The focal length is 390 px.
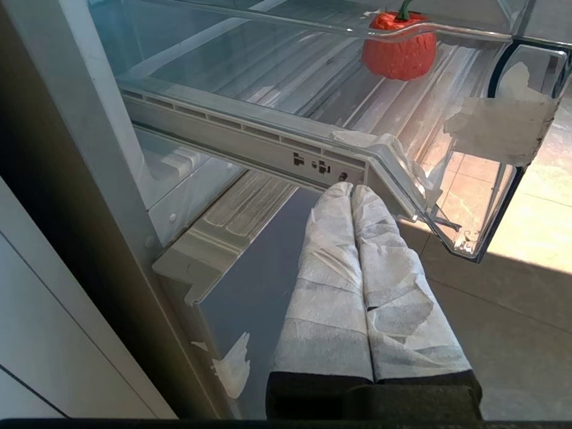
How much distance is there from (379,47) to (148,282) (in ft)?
1.012

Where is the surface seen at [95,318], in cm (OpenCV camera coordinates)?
(-15.7, 8.6, 33.1)

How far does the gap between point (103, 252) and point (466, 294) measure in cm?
113.9

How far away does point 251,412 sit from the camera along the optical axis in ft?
1.600

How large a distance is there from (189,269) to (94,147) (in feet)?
0.376

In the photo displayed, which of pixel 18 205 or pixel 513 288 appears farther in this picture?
pixel 513 288

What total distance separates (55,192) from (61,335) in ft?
0.355

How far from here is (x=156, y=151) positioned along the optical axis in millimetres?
333

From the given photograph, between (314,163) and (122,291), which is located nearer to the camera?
(314,163)

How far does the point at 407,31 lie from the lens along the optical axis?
14.54 inches

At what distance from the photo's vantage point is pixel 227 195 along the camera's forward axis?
0.378 meters

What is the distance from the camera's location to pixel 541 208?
142.3cm

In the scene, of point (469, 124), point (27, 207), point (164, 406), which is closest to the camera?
point (469, 124)

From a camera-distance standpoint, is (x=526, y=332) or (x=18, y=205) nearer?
(x=18, y=205)

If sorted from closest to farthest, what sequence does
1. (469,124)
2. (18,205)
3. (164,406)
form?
(469,124), (18,205), (164,406)

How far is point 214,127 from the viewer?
279 mm

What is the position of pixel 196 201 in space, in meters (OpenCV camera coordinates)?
(-0.081, -0.012, 0.358)

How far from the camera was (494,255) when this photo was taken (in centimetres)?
127.3

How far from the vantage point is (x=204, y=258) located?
0.321 meters

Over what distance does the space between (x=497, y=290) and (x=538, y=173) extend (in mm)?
683

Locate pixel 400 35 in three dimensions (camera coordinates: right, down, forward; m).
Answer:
(0.111, -0.173, 0.368)

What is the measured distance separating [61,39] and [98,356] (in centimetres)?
25.6

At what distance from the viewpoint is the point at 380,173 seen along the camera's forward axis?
0.741ft
